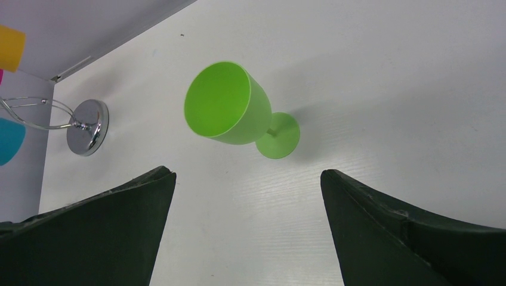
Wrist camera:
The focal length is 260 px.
(1) To get my fingers lined up with the green cup at (229, 115), which way and how far do I move sideways? Use centimeters.
Solution: left 2.5 cm
(2) What is the projected distance from the fingertips to the green cup at (229, 115) along the approach direction? Use centimeters.
Solution: ~15.3 cm
